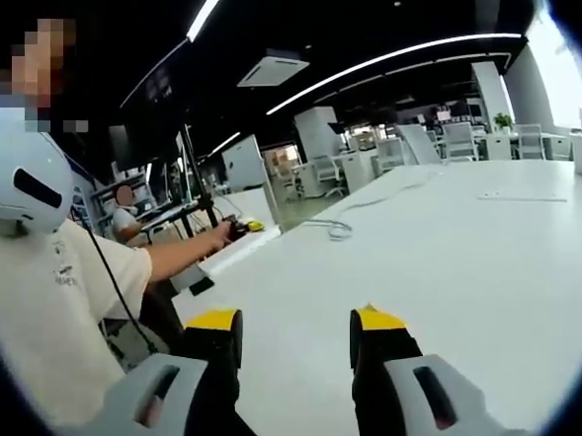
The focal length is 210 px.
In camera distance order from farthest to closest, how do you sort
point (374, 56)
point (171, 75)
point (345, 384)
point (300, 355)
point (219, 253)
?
point (374, 56)
point (171, 75)
point (219, 253)
point (300, 355)
point (345, 384)

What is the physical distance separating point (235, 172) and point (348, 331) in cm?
284.5

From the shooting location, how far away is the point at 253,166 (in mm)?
2446

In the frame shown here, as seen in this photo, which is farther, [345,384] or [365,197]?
[365,197]

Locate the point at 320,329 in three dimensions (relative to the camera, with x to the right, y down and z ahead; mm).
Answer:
(32, 124, 205)

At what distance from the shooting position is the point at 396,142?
9.882 ft

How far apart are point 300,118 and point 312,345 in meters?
5.691

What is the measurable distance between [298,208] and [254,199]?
203.9 centimetres

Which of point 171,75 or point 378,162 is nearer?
point 171,75

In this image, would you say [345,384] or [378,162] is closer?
[345,384]

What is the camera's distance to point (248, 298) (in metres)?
0.305

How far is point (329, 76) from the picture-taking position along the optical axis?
3.645 metres

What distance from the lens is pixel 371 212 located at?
1.690ft

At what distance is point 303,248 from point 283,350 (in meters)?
0.257

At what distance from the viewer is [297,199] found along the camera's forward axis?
192.99 inches

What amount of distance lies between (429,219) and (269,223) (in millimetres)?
1886

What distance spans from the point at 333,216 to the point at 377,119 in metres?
4.050

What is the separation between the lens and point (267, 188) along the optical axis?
7.934 feet

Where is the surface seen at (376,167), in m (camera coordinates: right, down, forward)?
(1.626, -0.967, 3.634)

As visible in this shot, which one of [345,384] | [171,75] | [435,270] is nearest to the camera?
[345,384]

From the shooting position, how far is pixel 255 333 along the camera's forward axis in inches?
8.78

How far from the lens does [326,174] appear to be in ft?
13.318

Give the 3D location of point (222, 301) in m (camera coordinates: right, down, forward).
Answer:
(-0.113, 0.138, 0.312)
